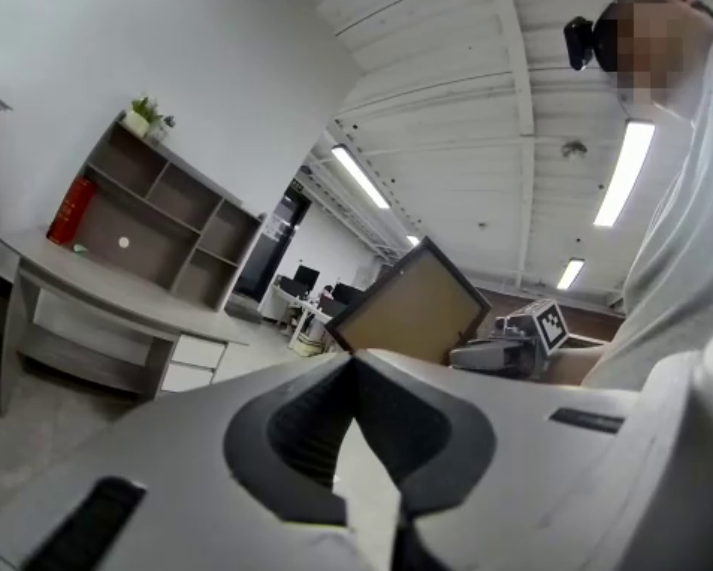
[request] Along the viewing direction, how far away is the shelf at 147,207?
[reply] 759 mm.
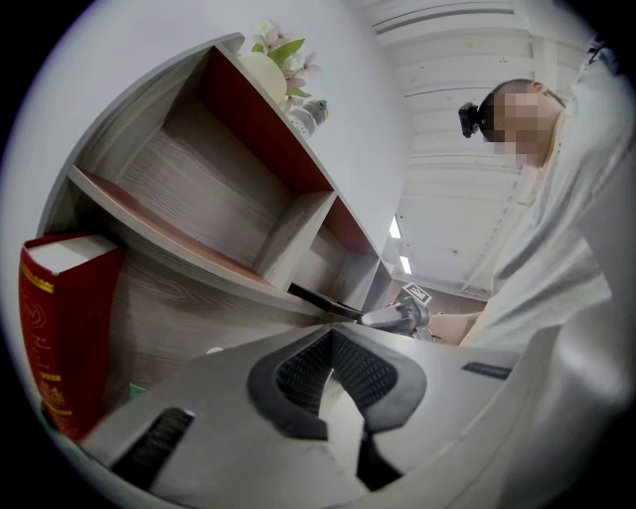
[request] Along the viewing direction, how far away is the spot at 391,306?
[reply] 264 mm.
